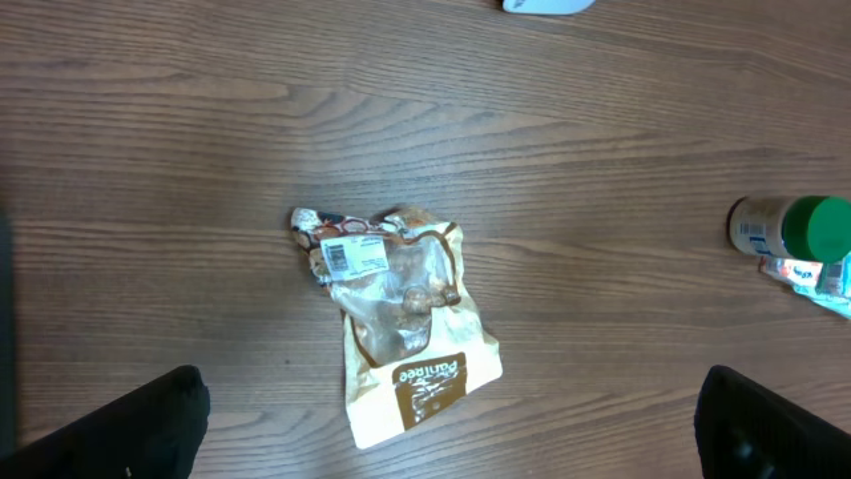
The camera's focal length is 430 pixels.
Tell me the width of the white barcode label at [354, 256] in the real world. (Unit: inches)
1.9
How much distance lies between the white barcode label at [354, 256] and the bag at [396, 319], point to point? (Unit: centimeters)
7.1
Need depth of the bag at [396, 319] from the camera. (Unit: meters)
0.377
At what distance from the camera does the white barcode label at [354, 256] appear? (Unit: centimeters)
34.9
